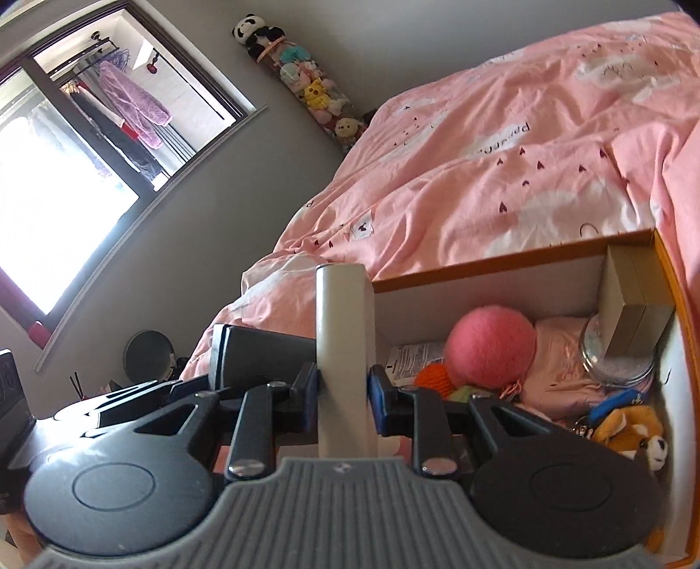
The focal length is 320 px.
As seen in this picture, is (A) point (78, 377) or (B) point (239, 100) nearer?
(A) point (78, 377)

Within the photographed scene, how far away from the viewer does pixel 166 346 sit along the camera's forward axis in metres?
1.22

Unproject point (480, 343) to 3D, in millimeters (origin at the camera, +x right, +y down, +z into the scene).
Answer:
(104, 38, 235)

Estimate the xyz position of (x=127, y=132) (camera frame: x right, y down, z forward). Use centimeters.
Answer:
(-163.4, -121.7, 184.9)

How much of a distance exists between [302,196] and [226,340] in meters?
1.86

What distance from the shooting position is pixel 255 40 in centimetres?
161.6

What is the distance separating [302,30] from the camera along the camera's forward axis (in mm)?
1652

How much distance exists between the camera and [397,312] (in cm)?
32.9

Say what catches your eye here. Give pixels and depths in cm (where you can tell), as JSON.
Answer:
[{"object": "window", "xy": [66, 175]}, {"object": "plush toy", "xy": [630, 431]}, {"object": "pink ball", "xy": [492, 348], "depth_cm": 22.9}, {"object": "orange box", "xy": [503, 265], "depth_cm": 23.6}, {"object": "beige small box", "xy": [635, 307]}, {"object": "grey case", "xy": [258, 350], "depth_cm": 19.0}]

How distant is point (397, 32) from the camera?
149.3cm

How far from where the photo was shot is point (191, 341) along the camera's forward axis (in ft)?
4.46

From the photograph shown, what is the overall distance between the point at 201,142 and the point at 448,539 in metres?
3.26

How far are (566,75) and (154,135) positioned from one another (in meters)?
2.81

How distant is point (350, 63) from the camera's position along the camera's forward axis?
5.844 feet

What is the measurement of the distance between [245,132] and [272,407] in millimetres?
1953

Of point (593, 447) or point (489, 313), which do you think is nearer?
point (593, 447)

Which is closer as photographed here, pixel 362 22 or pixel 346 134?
pixel 362 22

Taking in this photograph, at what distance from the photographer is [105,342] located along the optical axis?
1080 millimetres
